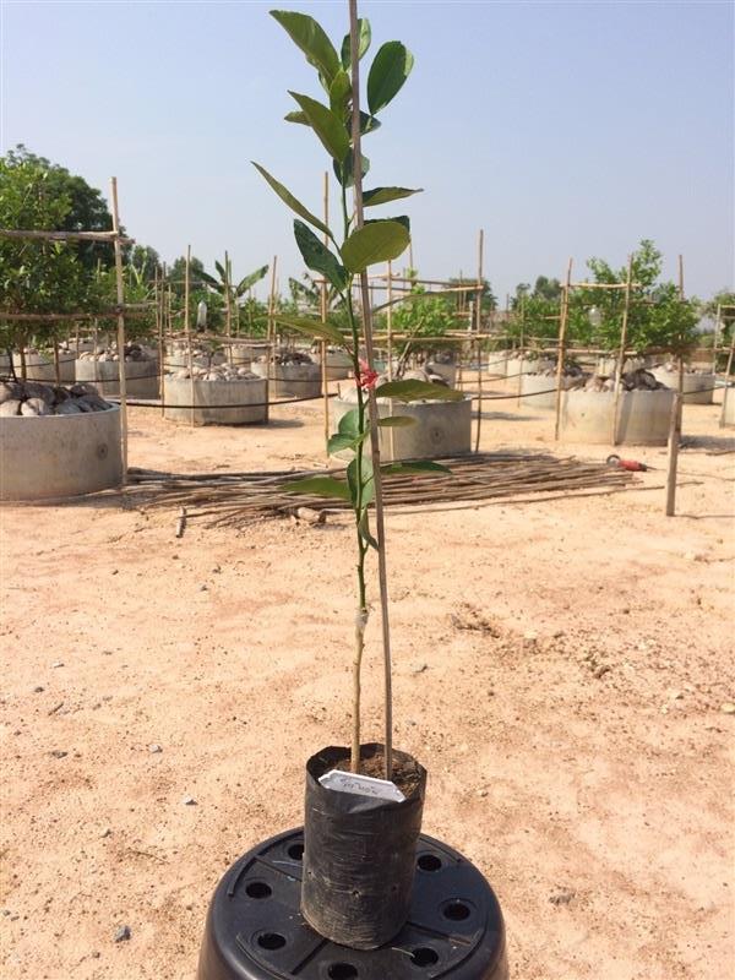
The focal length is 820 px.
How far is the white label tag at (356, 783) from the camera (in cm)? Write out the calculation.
Endpoints: (318, 779), (405, 797)
True span: about 20.6 cm
Apparent span = sqrt((405 - 318)^2 + (797 - 779)^2) = 89 px
Distance from the camera = focal length * true span / apparent span = 820 * 20.6 / 89 = 189.8 cm
